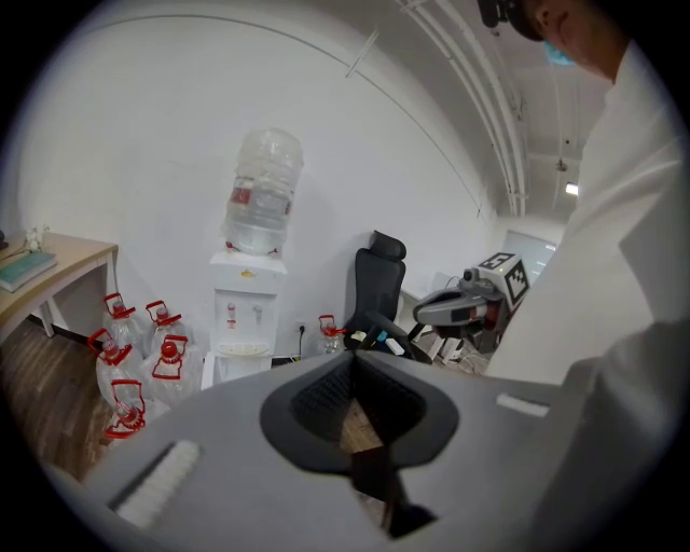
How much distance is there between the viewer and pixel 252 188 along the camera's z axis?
1.603 ft

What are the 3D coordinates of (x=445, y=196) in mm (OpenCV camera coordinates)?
(1028, -820, 1460)

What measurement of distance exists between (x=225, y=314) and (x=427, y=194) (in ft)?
5.554

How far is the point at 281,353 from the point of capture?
1078 millimetres

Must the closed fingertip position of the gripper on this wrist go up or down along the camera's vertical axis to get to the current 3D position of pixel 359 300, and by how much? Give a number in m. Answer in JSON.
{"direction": "down", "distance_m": 0.113}

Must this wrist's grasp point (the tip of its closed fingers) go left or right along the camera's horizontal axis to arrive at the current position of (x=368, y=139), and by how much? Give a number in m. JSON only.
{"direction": "right", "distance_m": 0.129}

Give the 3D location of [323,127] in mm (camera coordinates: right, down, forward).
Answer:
(-137, -854, 748)

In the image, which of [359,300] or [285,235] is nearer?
[285,235]

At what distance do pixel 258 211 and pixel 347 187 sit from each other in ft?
2.021

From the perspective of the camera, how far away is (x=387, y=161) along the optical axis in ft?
3.342

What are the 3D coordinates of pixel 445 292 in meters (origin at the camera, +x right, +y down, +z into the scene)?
(0.169, 0.031, 0.255)

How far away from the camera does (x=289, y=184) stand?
22.61 inches

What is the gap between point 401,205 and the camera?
1194 mm

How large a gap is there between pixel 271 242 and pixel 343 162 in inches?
26.30

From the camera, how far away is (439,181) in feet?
4.443

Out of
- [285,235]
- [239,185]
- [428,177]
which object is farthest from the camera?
[428,177]

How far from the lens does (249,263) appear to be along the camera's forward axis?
55.4 cm

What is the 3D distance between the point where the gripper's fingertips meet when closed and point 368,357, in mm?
14

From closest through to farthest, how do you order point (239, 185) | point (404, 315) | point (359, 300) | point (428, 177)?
point (239, 185), point (359, 300), point (428, 177), point (404, 315)

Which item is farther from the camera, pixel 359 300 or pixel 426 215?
pixel 426 215

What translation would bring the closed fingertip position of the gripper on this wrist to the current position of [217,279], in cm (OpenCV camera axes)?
(-47.5, -3.6, 38.3)

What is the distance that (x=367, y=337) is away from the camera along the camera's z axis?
80.5 cm

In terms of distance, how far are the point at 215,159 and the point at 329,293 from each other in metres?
1.022

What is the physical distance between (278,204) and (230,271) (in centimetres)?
30.6

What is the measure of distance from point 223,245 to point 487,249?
3799 mm

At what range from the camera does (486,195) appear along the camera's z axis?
206.1 cm

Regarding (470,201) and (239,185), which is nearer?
(239,185)
